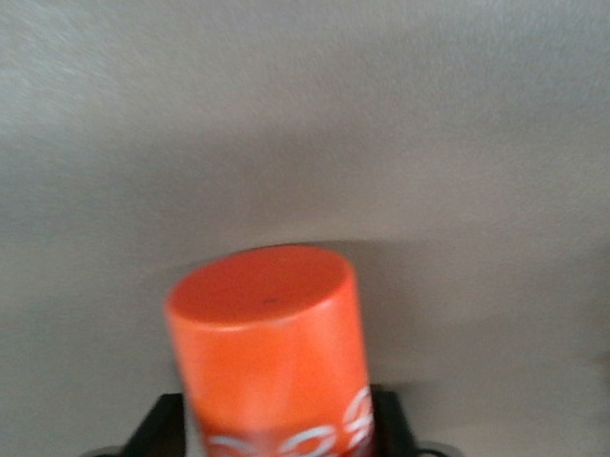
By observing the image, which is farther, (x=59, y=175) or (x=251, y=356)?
(x=59, y=175)

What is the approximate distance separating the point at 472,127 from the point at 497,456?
0.110 meters

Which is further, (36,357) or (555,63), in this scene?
(36,357)

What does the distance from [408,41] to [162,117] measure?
0.065m

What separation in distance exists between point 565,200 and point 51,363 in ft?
0.523

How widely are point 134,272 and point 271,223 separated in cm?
4.3

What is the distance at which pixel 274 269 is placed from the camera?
124 millimetres

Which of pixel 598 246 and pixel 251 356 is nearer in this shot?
pixel 251 356

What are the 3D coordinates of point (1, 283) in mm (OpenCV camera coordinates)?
(-89, 16, 142)

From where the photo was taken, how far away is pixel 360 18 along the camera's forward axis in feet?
0.386

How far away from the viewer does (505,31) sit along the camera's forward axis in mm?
118

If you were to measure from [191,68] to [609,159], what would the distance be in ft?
0.367

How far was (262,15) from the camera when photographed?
0.387ft

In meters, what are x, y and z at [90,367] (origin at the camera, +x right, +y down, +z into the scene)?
(-0.067, 0.043, 0.151)

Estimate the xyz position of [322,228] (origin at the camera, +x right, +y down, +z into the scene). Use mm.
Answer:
(5, 0, 135)

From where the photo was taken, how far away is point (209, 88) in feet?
0.405

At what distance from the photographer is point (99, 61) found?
0.401 ft

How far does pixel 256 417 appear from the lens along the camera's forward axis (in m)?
0.108

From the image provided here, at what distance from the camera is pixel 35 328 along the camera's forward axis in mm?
147

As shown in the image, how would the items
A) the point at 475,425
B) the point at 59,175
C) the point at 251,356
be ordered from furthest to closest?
the point at 475,425 → the point at 59,175 → the point at 251,356

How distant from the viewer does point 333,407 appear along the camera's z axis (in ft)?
0.365

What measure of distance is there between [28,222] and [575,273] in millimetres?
156

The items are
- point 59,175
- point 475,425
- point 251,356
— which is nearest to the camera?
point 251,356
